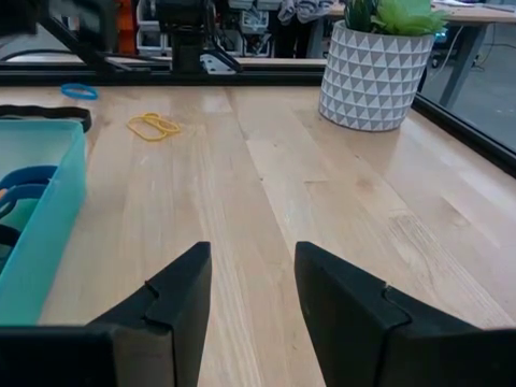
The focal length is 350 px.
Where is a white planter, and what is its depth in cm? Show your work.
Location: (377, 62)
Edges: (363, 131), (383, 36)
Size in the image = sqrt((383 - 363)^2 + (131 - 36)^2) = 97 px
True size ≈ 12.1 cm
Depth = focal length * true size / size in the image = 350 * 12.1 / 97 = 43.7 cm
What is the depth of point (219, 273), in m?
0.269
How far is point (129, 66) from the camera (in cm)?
61.6
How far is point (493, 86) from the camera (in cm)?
330.4
